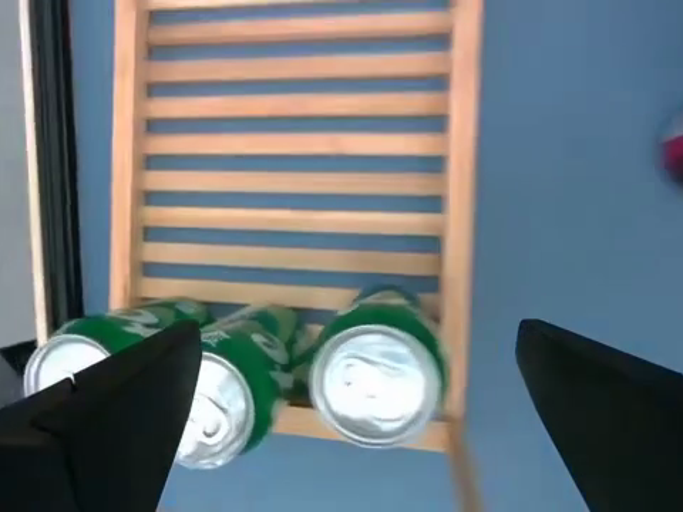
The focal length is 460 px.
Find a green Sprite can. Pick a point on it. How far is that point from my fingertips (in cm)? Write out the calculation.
Where the fingertips would meet: pixel (360, 340), depth ≈ 11.0 cm
Green Sprite can: pixel (90, 339), depth ≈ 22.6 cm
Forward = object depth - fingertip depth = 22.6 - 11.0 = 11.6 cm
Right of the fingertips ≈ -12.2 cm
Down from the fingertips ≈ 2.0 cm
Distance = √(forward² + right² + down²) = √(11.6² + (-12.2)² + 2.0²) = 17.0 cm
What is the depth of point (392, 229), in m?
0.309
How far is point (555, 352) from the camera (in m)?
0.091
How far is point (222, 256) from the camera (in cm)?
33.0
